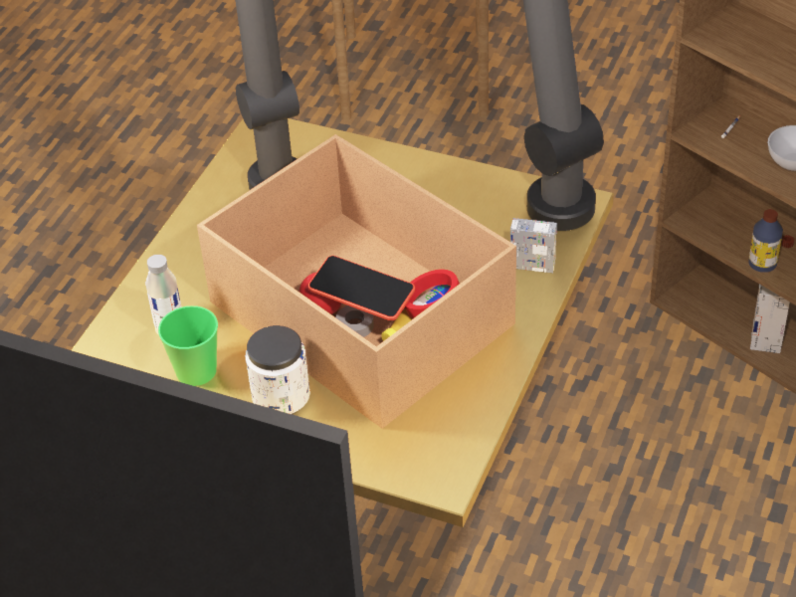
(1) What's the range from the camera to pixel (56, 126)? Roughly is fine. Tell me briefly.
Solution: Maybe 4.5 m.
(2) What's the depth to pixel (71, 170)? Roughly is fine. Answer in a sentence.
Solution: The camera is 4.3 m from pixel (71, 170).
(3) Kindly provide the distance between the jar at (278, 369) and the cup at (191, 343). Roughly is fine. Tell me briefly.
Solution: Somewhere around 0.2 m.
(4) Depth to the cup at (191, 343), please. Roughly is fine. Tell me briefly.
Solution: 2.5 m.
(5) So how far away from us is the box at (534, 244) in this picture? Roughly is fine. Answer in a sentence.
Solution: It's 2.6 m away.
